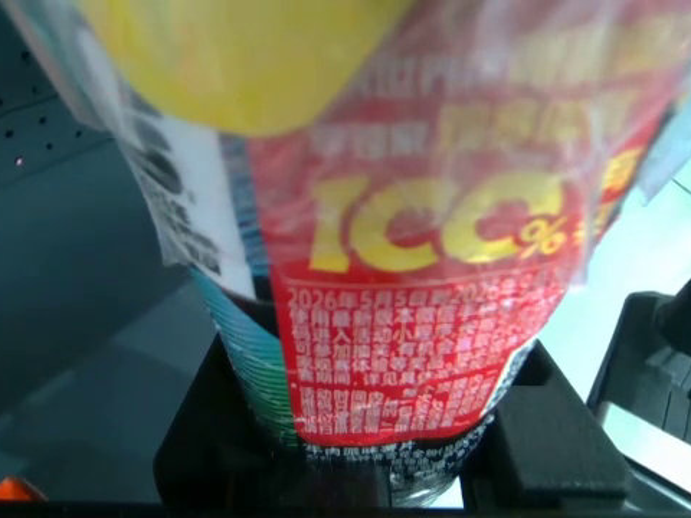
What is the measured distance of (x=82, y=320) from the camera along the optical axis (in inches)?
10.02

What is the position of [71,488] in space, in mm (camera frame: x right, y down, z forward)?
(-122, 102, 201)

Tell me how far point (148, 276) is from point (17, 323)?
7.3 cm

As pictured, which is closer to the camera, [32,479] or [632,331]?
[32,479]

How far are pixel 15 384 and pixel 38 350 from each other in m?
0.020

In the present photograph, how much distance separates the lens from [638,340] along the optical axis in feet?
1.561

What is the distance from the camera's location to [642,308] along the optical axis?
1.636 ft

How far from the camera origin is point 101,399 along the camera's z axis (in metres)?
0.230

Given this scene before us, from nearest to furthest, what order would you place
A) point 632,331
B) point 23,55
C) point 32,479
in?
point 32,479 → point 23,55 → point 632,331

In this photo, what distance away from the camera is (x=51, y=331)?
245 mm

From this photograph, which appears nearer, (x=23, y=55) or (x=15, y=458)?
(x=15, y=458)

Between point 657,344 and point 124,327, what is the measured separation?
482mm

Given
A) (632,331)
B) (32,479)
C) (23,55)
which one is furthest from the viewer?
(632,331)

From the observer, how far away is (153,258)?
0.979 ft

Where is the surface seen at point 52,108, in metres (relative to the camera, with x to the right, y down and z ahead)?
(-0.195, -0.100, 0.303)

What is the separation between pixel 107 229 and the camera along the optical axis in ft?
0.982

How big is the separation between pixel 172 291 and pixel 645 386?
42.4 centimetres

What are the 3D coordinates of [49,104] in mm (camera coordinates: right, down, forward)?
(-195, -102, 300)

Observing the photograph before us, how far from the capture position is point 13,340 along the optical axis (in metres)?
0.236

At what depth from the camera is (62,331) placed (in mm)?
246

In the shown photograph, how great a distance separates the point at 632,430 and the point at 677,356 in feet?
0.358

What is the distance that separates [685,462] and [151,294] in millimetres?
435
